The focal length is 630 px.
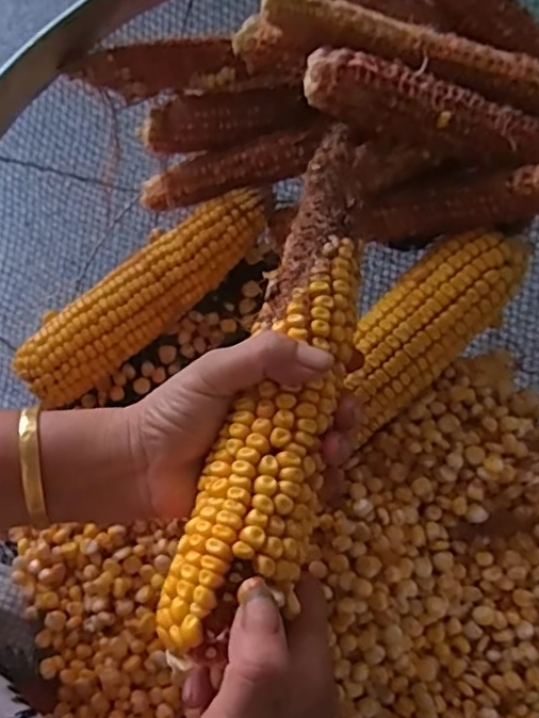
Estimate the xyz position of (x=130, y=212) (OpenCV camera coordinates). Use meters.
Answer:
(-0.096, -0.098, 0.434)

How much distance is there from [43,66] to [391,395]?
0.279 meters

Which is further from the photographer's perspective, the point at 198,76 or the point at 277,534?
the point at 198,76

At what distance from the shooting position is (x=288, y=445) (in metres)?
0.272

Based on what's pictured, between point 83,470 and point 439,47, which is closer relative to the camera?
point 83,470

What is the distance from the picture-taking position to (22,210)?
0.401 meters

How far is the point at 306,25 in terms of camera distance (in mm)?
355

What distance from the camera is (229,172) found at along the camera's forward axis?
0.405 metres

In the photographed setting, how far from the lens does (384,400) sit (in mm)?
366

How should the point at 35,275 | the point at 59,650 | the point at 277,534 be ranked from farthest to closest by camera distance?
the point at 35,275 → the point at 59,650 → the point at 277,534

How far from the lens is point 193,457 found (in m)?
0.286

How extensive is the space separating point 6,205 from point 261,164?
0.531ft

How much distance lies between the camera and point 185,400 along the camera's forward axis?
0.280m

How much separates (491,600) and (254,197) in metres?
0.269

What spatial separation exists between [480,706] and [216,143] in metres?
0.355

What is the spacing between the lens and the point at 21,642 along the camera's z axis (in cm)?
32.7

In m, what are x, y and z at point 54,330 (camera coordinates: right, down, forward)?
(-0.131, -0.017, 0.374)

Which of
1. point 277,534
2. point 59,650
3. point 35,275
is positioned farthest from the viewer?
point 35,275

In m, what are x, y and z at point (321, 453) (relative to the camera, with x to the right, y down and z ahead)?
(0.022, 0.043, 0.284)

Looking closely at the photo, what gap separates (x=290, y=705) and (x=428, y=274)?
0.239 meters

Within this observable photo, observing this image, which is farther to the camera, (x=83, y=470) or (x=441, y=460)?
(x=441, y=460)

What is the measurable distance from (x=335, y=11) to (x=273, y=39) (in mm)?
36

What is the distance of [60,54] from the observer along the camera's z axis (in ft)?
1.241
